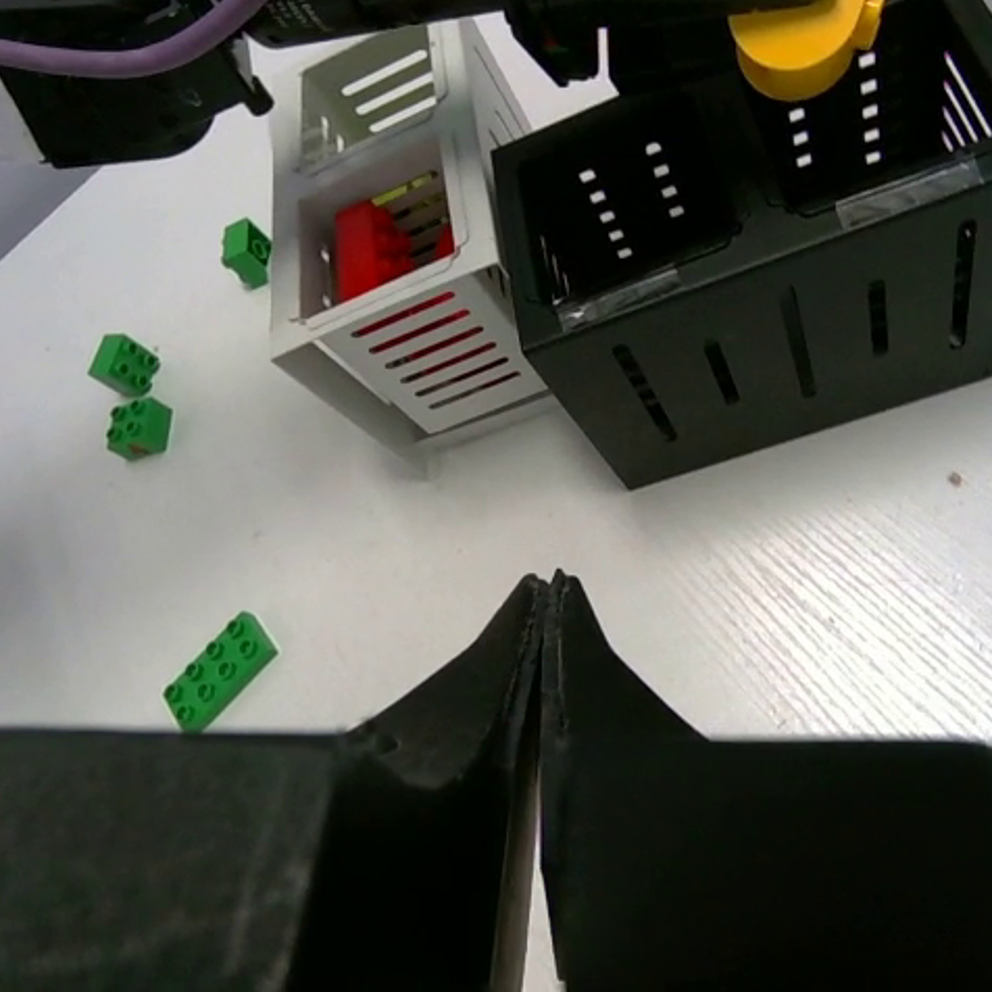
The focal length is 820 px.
(1) Pulling the black container @ column 745, row 271 to centre it in the picture: is the leading edge its right or left side?
(A) left
(B) right
Solution: (A)
(2) To group a napkin with the small green brick @ column 240, row 653, which side of the photo, left or right, should it be placed on?
(A) right
(B) left
Solution: (B)
